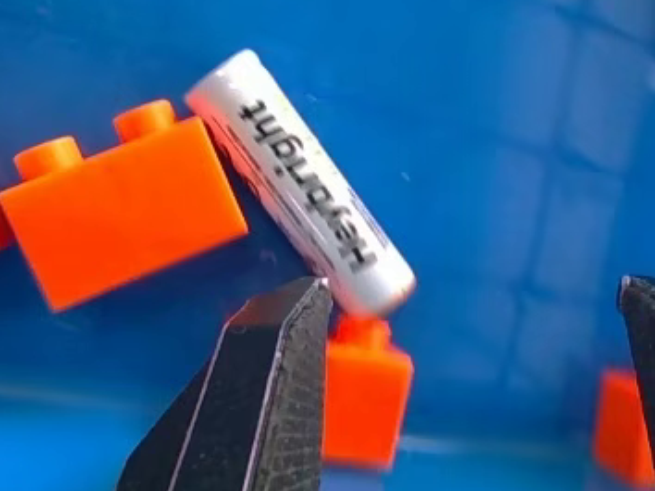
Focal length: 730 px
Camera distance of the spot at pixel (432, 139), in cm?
Close to 14.0 centimetres.
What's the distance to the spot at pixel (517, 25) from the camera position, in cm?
It's roughly 14.2 centimetres from the lens.
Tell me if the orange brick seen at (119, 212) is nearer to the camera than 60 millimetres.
nope
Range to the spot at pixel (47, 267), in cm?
11.4 centimetres or so.
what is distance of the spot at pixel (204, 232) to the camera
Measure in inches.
4.7 inches from the camera.
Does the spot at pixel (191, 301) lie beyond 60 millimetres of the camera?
yep
